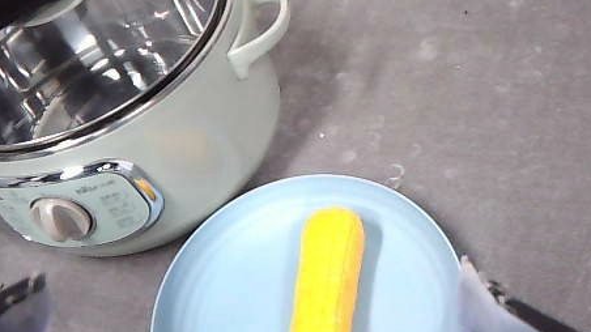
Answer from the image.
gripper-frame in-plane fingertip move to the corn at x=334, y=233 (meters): right: 0.048, down: 0.096
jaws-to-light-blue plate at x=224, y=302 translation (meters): left: 0.023, down: 0.156, forward: 0.231
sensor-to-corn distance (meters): 0.372
